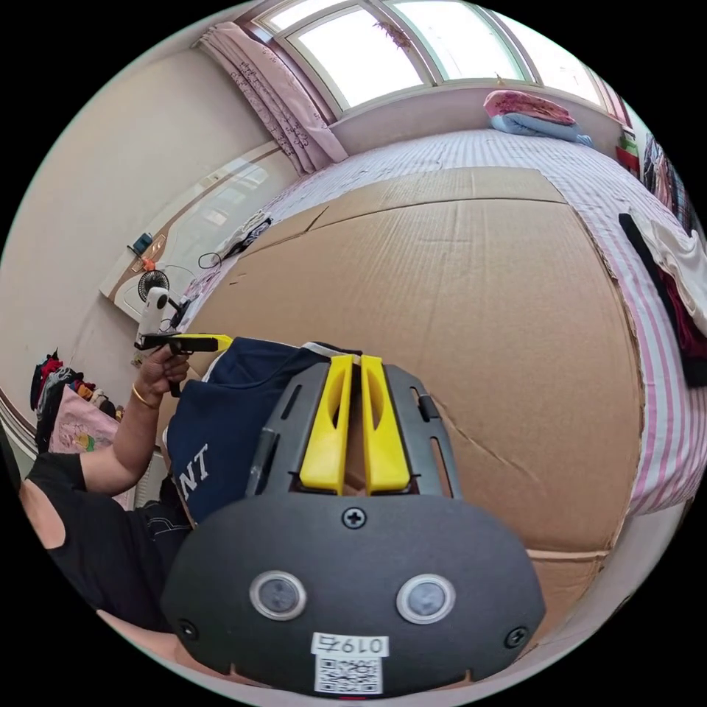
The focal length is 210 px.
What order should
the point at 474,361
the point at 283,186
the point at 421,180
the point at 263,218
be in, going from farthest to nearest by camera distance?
the point at 283,186
the point at 263,218
the point at 421,180
the point at 474,361

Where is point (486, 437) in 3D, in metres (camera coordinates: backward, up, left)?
(-0.151, -0.068, -0.114)

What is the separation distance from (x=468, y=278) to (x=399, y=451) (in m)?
0.255

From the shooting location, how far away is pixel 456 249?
0.891 ft

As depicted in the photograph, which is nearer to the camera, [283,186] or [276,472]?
[276,472]

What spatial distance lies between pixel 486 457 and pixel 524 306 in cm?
16.8

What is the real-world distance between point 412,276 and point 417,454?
273 millimetres

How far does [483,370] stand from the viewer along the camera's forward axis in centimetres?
17.9

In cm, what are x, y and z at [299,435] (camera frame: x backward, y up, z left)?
(-7.2, -2.9, 2.1)

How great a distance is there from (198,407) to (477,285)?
0.451 meters

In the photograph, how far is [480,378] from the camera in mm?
177

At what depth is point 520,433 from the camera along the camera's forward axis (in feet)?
0.449

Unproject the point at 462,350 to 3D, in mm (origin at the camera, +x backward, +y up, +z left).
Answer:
(-199, 8, -112)

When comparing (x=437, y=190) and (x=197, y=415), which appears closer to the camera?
(x=197, y=415)

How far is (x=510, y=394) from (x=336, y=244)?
45.3 cm

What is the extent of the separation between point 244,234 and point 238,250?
0.348ft

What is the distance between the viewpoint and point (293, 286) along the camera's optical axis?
43.0 centimetres

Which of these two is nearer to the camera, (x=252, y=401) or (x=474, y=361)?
(x=474, y=361)

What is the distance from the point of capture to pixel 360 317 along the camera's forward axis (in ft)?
0.947

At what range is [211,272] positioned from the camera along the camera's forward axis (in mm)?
1108

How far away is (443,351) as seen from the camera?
0.685ft

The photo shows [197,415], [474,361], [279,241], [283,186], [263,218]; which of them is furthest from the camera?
[283,186]

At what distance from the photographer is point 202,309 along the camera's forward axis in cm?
78.4
